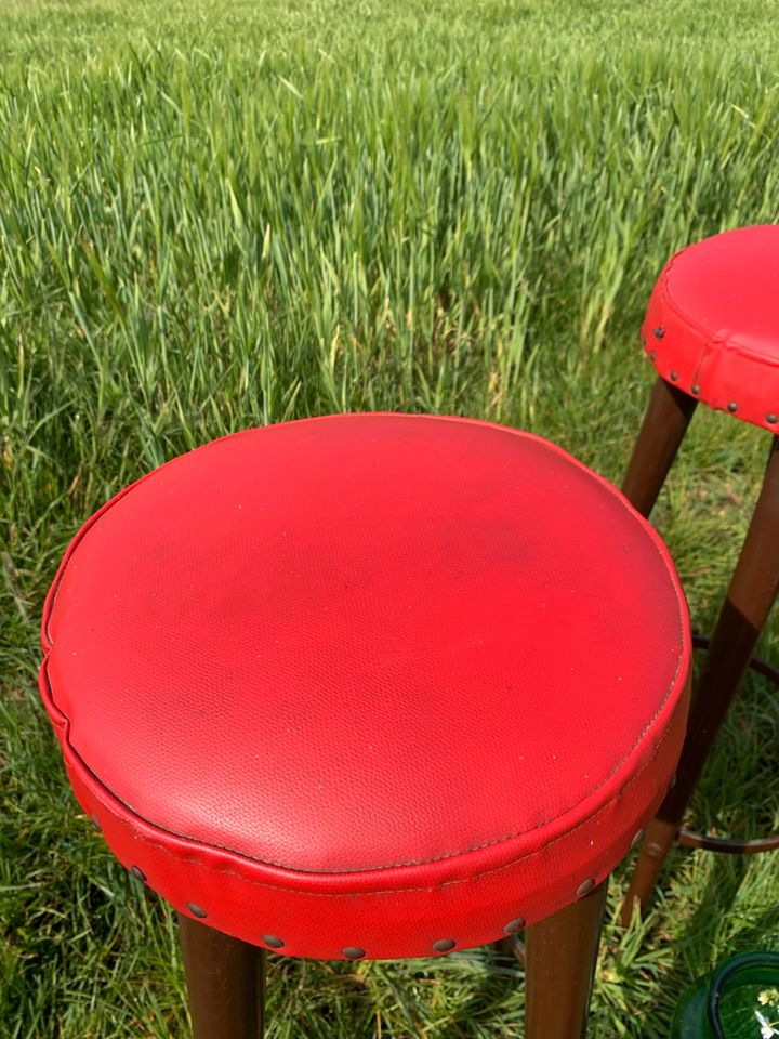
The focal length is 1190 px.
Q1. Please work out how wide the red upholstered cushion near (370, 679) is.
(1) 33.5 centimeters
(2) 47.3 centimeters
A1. (1) 33.5 centimeters

